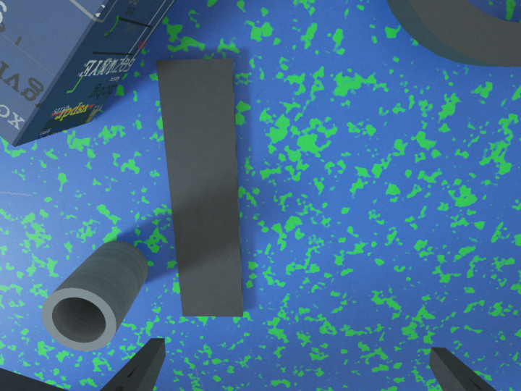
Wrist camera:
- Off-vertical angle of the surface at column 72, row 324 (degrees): 0°
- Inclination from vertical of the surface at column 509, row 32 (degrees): 90°
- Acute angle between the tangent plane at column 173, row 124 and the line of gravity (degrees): 90°
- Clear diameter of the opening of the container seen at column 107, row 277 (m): 0.02 meters
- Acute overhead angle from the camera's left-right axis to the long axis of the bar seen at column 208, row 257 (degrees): 89°
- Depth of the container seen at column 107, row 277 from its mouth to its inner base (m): 0.04 meters
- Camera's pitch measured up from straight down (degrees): 19°
